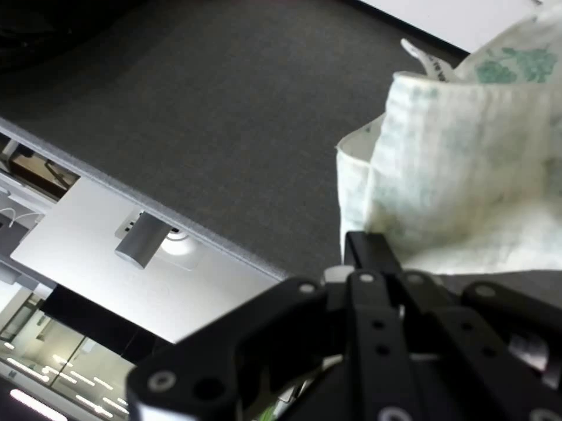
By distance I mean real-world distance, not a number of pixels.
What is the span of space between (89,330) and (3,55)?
3.090 metres

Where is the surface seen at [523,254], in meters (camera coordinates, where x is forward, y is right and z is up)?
(0.170, 0.097, -0.018)

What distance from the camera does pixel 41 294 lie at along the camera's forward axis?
185.80 inches

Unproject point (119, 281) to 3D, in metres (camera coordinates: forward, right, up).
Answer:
(0.812, -0.302, -0.134)

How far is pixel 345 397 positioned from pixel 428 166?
10.5 centimetres

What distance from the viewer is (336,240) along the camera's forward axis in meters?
0.489

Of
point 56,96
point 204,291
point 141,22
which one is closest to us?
point 56,96

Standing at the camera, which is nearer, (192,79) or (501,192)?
(501,192)

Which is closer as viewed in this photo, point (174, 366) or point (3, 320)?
point (174, 366)

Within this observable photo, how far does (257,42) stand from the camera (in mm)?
601

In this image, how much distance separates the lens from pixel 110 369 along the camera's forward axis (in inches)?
200.84

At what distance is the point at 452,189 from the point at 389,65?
490mm

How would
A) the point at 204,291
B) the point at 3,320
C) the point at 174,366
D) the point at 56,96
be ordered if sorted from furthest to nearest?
the point at 3,320
the point at 204,291
the point at 56,96
the point at 174,366

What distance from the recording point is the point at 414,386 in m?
0.076

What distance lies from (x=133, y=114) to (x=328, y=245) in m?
0.287

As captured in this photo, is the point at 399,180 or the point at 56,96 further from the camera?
the point at 56,96

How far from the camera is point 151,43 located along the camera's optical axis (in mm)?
581

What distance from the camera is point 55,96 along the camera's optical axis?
0.532m

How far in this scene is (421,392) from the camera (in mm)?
84

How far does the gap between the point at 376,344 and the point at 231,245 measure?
0.396 metres

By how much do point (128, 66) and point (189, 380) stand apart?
0.554 m

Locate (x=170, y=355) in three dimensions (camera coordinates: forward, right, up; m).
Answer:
(0.093, -0.024, -0.031)

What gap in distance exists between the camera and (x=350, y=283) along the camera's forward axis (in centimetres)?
12.5
